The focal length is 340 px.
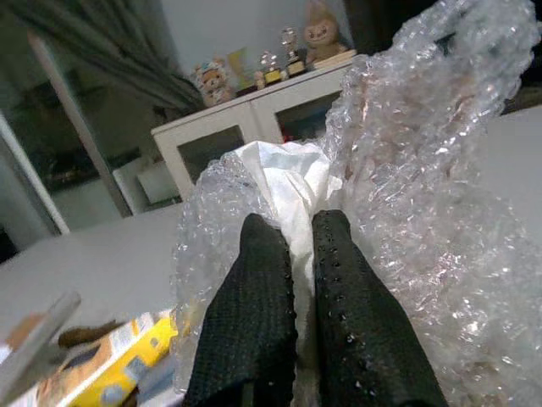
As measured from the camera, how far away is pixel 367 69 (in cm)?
11.8

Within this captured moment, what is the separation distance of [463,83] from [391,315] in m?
0.091

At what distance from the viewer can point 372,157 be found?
119mm

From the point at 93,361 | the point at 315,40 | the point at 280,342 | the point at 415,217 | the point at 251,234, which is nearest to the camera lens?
the point at 280,342

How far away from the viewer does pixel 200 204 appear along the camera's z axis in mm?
123

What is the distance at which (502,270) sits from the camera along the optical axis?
0.335ft

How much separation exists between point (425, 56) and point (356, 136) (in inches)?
1.34

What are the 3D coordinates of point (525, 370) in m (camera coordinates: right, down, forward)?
(0.069, 0.046, 0.093)

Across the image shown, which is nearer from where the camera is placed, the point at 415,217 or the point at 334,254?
the point at 334,254

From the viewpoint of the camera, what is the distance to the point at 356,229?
0.370 ft

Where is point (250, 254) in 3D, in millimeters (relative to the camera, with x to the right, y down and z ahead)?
(-4, 12, 73)

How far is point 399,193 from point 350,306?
64 mm

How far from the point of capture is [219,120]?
44.97 inches

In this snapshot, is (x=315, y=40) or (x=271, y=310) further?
(x=315, y=40)

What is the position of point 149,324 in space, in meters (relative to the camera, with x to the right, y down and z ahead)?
(-0.091, 0.094, 0.258)

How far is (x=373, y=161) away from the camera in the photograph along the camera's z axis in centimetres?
11.9

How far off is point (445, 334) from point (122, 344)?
0.231 metres

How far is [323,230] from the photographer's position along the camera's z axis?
83 mm

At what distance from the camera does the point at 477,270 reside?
0.103 meters

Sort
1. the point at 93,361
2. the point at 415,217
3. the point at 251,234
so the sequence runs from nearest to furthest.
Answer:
the point at 251,234 → the point at 415,217 → the point at 93,361

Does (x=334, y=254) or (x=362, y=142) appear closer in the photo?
(x=334, y=254)

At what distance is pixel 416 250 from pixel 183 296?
0.082 meters

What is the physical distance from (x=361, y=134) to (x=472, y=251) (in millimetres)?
51
